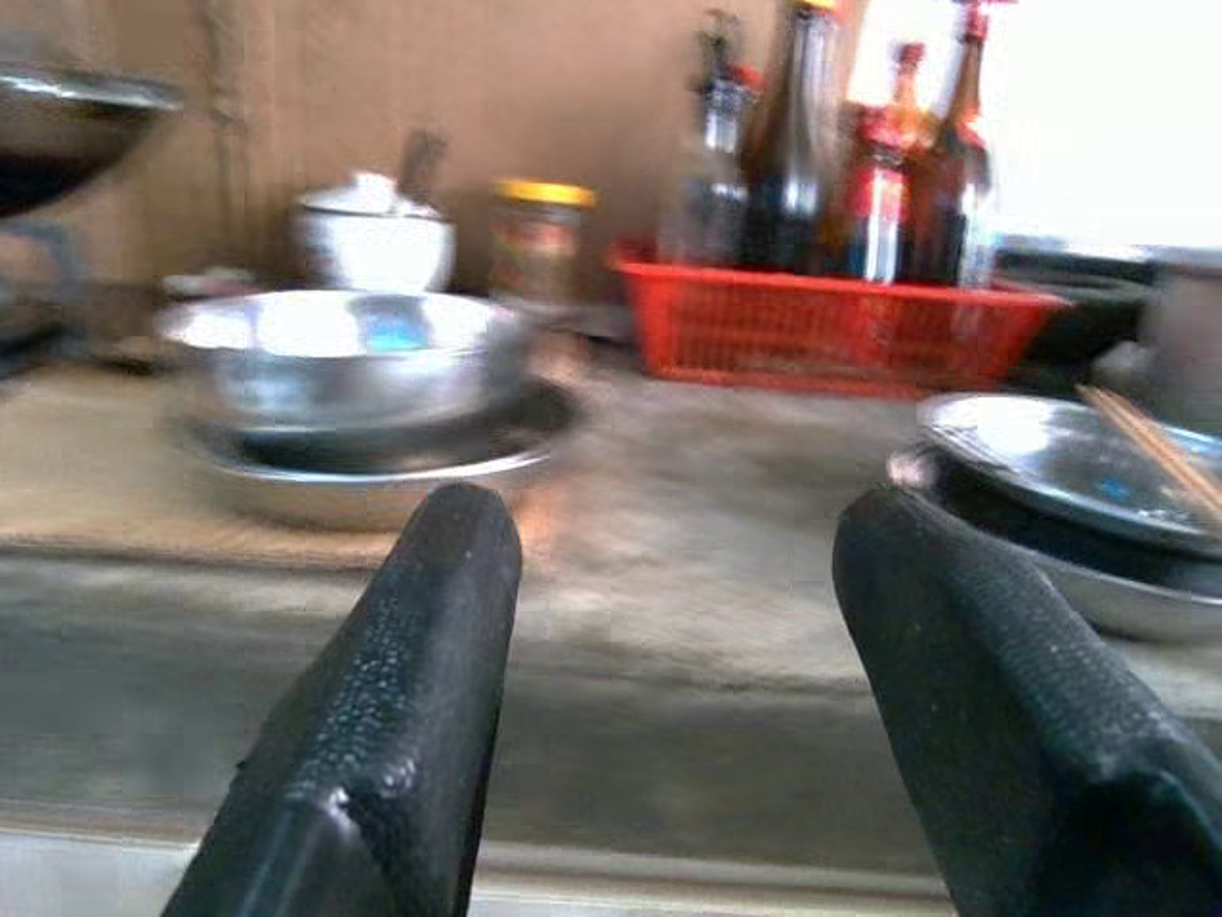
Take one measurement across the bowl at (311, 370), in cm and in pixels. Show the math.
True size ~ 12.1 cm
Opposite edges: (186, 370), (526, 370)
Size in the image = 526 - 186 = 340 px
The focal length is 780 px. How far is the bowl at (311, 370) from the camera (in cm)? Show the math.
Depth = focal length * true size / size in the image = 780 * 12.1 / 340 = 27.8 cm
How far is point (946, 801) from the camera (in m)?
0.073
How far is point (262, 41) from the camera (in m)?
0.675
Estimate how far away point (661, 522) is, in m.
0.330
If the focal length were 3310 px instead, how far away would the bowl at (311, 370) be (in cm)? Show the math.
Depth = focal length * true size / size in the image = 3310 * 12.1 / 340 = 117.8 cm
